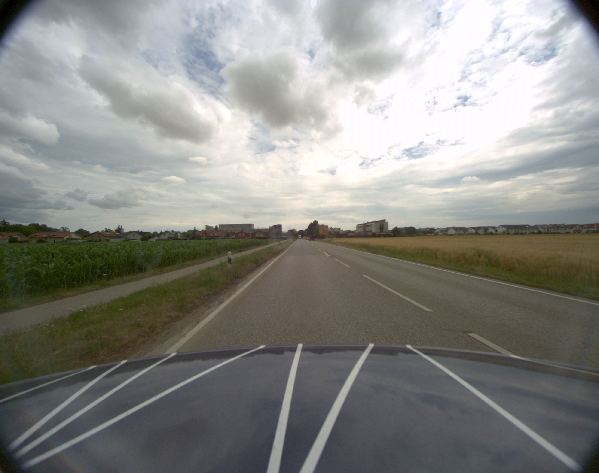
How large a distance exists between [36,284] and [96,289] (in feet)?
6.71

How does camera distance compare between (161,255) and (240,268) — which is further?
(161,255)

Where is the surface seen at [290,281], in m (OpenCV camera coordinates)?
(-0.36, 1.59, 7.77)

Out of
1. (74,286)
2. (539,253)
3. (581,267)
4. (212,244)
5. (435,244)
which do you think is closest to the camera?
(581,267)

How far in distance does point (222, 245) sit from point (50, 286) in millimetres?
16780

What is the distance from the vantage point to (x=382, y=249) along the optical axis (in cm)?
2015

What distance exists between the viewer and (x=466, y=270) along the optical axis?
9098 mm

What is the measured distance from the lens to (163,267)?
13808 mm

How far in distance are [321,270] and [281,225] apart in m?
24.0

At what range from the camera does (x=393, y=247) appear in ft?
62.5

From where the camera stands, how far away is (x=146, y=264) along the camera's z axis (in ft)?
39.9

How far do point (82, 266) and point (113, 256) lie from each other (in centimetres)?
233

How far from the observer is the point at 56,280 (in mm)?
7806

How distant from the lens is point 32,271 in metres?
7.64

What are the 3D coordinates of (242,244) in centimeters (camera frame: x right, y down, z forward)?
(-903, 95, 3260)

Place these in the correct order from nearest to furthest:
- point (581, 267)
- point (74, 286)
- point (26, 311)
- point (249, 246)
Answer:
point (26, 311), point (581, 267), point (74, 286), point (249, 246)

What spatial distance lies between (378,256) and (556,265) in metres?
10.6

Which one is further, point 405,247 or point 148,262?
point 405,247

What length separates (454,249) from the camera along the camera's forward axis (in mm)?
12990

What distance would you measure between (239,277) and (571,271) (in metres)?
11.0

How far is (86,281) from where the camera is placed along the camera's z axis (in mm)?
8783

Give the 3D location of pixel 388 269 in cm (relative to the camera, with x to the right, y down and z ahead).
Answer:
(426, 151, 1021)

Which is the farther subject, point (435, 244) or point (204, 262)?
point (435, 244)
